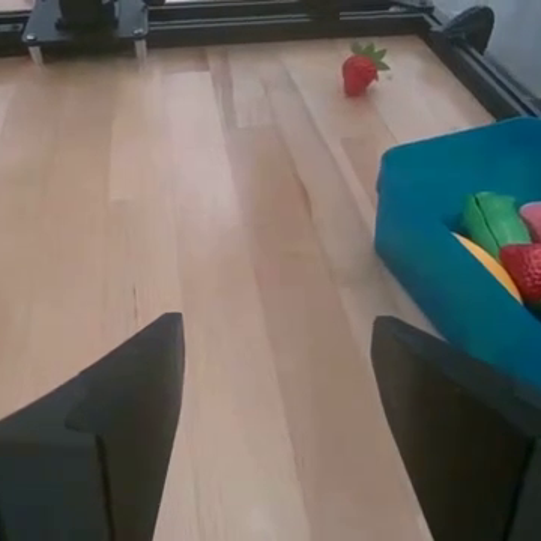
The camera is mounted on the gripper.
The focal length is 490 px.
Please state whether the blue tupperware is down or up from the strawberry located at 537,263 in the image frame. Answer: up
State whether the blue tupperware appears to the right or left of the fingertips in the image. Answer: right
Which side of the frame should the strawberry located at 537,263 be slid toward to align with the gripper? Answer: left
